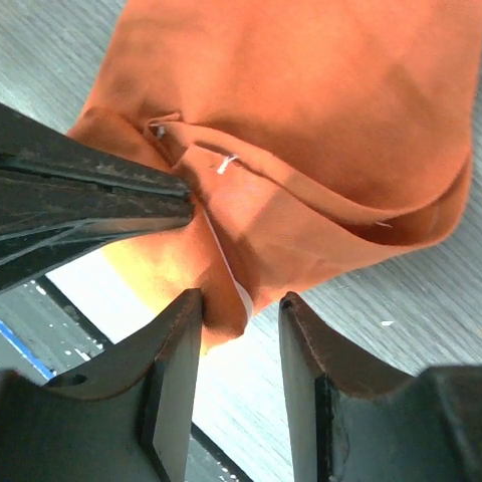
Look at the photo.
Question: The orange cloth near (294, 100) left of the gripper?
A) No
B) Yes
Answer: A

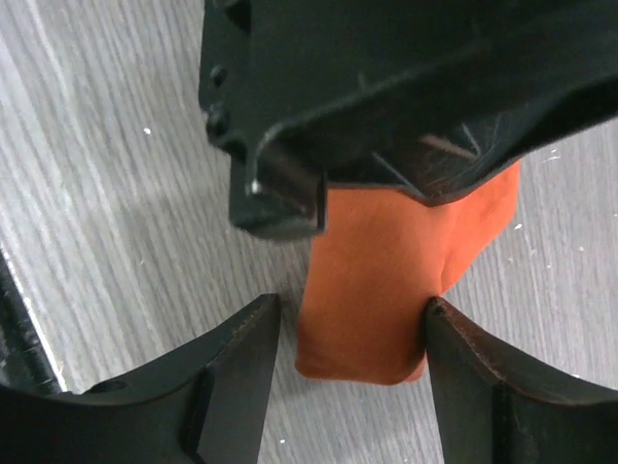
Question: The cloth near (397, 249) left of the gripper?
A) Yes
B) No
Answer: B

